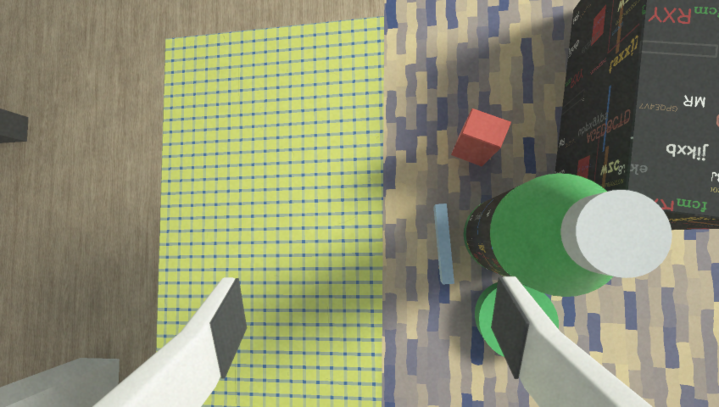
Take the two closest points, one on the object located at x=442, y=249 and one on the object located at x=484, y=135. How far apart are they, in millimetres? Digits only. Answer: 42
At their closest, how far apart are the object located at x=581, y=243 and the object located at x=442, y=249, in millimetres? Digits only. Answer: 13
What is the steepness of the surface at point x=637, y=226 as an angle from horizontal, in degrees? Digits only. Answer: 0
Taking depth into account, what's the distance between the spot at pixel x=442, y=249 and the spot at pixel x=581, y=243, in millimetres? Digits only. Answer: 152
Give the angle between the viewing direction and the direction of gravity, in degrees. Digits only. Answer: 10
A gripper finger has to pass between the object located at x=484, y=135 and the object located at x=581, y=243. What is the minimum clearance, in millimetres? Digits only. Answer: 28
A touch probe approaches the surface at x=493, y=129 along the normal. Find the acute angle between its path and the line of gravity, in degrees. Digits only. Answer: 0
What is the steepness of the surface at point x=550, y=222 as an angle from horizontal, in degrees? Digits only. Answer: 64
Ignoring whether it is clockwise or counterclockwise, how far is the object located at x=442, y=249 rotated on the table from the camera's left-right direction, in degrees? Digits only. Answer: 86
